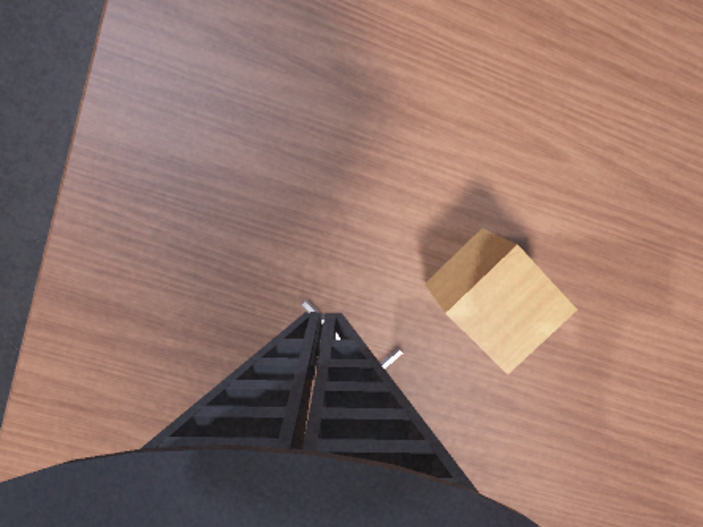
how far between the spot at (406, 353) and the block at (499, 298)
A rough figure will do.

5 cm

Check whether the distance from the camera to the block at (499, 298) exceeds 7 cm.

yes

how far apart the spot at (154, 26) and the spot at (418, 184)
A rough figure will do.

10 cm

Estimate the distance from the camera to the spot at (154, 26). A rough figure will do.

13 cm

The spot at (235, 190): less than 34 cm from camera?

yes

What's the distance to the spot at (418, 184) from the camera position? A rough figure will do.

15 cm

